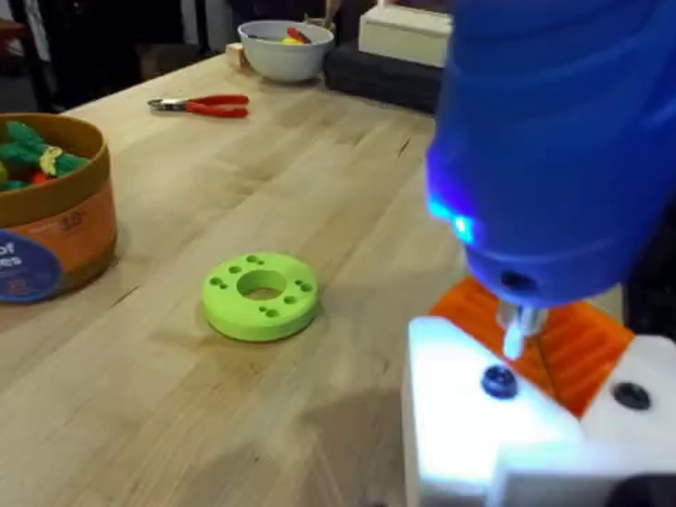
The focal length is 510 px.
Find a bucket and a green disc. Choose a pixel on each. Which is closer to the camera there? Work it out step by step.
Bucket: at (27, 238), depth ≈ 34.6 cm
Green disc: at (258, 295), depth ≈ 41.2 cm
Depths: 34.6 < 41.2
Closer: bucket
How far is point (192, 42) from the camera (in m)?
2.678
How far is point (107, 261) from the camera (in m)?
0.420
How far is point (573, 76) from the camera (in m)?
0.072
